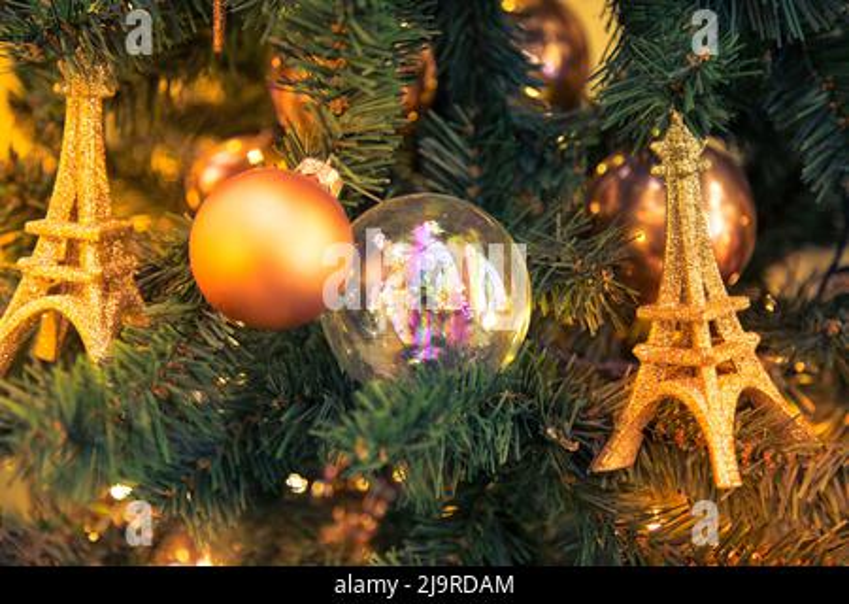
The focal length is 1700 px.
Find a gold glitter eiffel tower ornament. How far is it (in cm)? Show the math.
Location: (695, 333)
Edge pixels: (676, 114), (721, 487)
Span in the image = √((721 − 676)² + (487 − 114)²) = 376 px
Physical span ≈ 14.0 cm
Depth = focal length × physical span ÷ span in the image = 1700 × 14.0 ÷ 376 = 63.3 cm
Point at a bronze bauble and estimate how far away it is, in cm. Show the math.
Location: (648, 214)
Edge pixels: (589, 204), (755, 223)
Span in the image = √((755 − 589)² + (223 − 204)²) = 167 px
Physical span ≈ 7.0 cm
Depth = focal length × physical span ÷ span in the image = 1700 × 7.0 ÷ 167 = 71.3 cm
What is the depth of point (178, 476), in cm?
60.6
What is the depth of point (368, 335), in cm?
59.8
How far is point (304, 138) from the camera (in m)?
0.62
